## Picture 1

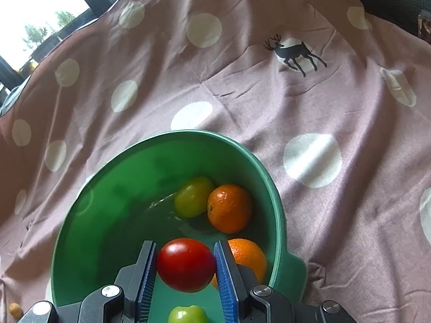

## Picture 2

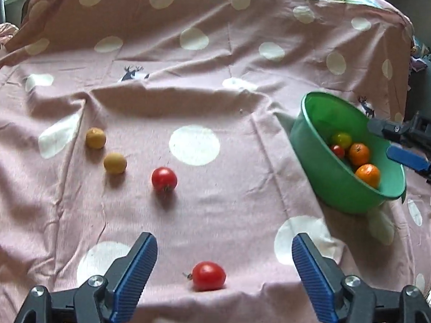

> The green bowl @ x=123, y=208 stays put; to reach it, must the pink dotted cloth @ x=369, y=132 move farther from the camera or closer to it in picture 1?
Farther.
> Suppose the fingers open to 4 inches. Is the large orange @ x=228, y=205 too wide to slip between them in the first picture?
No.
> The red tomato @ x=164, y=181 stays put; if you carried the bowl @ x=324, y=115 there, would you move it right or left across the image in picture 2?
Left.
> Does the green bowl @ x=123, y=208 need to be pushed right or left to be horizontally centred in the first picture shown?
Right.
